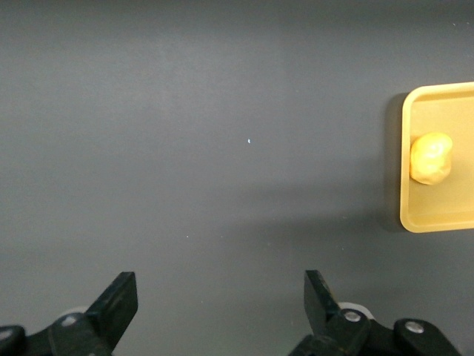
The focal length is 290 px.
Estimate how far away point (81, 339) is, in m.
0.09
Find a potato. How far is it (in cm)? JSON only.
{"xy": [431, 157], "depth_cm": 48.5}
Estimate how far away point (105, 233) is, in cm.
55.9
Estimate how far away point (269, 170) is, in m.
0.54
